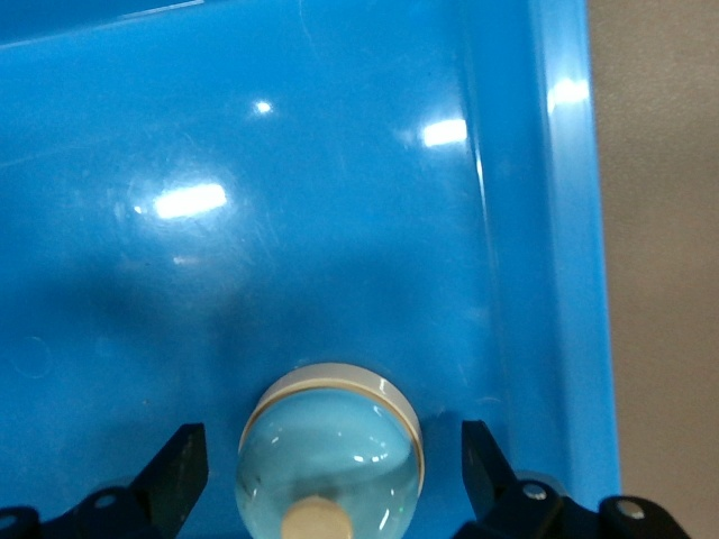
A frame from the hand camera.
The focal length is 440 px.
Find the depth of the blue bell at (331, 456).

128 millimetres

The blue bell at (331, 456) and the surface at (238, 286): distance?

65 millimetres

Using depth, how far is the surface at (598, 487) from the surface at (472, 203)?

94 millimetres

Could you figure out which of the surface at (598, 487) and the surface at (42, 155) is farther away?

the surface at (42, 155)

For the log: distance between the surface at (621, 135) and the surface at (42, 155)?

197 millimetres

From this vantage point, how far off is the surface at (621, 135)?

141 millimetres

What's the camera depth reading for the surface at (305, 317)?

154 millimetres

Is the gap between the camera and the surface at (238, 286) smaller than 200 millimetres?

yes

